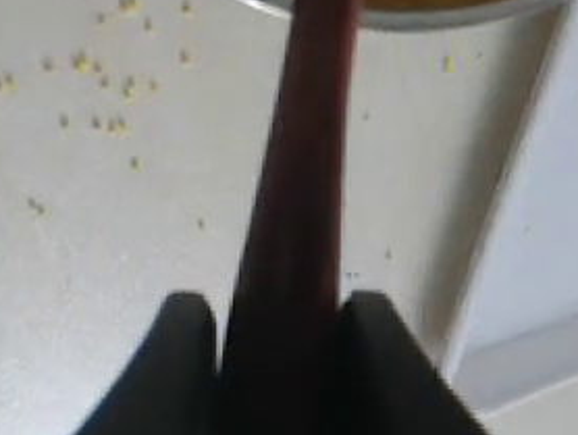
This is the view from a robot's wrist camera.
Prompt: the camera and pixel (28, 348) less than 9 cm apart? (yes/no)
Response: No.

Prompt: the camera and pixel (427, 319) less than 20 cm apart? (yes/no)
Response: No.

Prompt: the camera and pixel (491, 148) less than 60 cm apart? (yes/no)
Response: Yes.

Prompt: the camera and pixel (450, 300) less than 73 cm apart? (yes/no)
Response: Yes.

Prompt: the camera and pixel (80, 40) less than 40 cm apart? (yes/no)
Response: Yes.

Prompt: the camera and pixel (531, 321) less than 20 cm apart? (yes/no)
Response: No.

